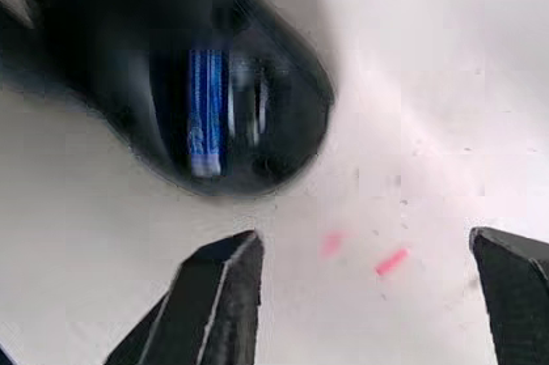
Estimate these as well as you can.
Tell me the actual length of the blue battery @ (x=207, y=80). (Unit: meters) Roughly 0.037m at its longest.
